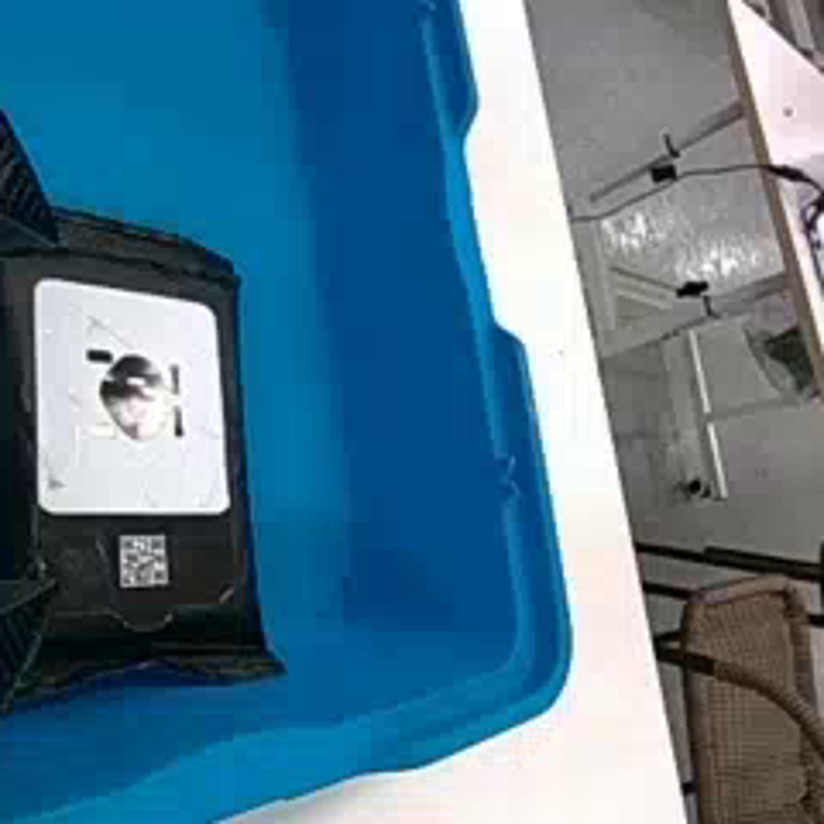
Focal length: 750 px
If the camera pans right, does the black package leave the frame later or earlier than whatever is at the centre right now? Answer: Earlier
If I push the black package from its left side, will it move toward the centre or away from the centre of the photo? Answer: Toward the centre
